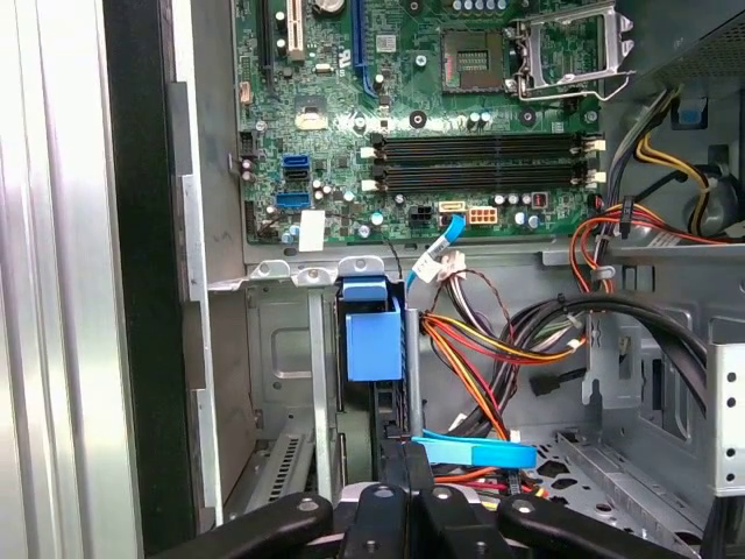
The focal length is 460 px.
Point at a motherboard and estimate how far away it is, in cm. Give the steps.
Location: (384, 117)
Endpoints: (239, 122), (599, 116)
Size in pixels = sqrt((599 - 239)**2 + (122 - 116)**2) = 360 px
True size ~ 24.2 cm
Depth = focal length * true size / size in pixels = 460 * 24.2 / 360 = 30.9 cm
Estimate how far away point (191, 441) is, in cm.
16.2
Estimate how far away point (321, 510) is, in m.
0.10
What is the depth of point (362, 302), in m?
0.17
